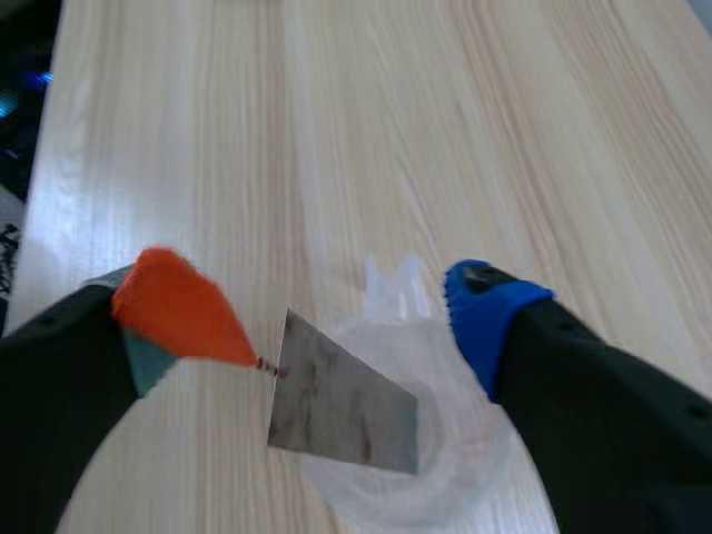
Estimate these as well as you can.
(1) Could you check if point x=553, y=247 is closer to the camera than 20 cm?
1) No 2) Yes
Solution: 1)
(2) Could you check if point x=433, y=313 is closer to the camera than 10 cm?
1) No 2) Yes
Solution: 1)
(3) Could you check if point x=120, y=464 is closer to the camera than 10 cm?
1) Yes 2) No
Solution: 2)
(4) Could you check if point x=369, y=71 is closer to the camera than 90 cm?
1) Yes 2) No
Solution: 1)
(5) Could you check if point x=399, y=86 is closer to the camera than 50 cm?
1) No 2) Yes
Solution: 2)
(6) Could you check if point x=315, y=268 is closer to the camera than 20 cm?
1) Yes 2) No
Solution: 2)
